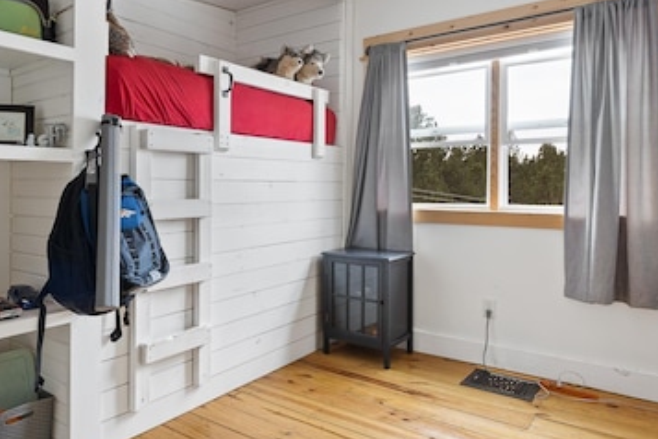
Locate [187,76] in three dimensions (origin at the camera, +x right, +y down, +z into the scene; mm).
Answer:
(-677, -675, 2471)

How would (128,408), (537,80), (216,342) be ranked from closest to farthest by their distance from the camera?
(128,408), (216,342), (537,80)

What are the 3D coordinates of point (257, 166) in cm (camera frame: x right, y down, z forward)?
(-41, -29, 296)

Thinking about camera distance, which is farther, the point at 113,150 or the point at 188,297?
the point at 188,297

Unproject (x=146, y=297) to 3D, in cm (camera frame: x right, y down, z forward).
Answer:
(-83, 35, 237)

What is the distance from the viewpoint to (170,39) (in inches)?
141

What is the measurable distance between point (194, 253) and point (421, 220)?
1.58 m

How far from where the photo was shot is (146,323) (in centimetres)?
238

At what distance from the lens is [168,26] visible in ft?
11.7

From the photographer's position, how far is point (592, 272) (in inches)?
118

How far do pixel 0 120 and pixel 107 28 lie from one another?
575 mm

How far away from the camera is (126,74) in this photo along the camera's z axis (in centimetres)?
218

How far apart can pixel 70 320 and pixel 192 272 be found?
2.18ft

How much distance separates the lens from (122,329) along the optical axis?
7.40ft

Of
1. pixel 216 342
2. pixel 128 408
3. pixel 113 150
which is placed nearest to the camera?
pixel 113 150

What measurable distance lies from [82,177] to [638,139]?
2.60m

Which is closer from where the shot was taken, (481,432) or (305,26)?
(481,432)

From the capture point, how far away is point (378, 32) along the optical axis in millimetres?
3663

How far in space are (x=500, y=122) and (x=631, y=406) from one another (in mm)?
1623

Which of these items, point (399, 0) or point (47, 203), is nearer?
point (47, 203)

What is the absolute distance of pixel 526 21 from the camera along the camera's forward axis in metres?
3.18

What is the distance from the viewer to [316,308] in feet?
11.8

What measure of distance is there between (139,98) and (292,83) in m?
1.15
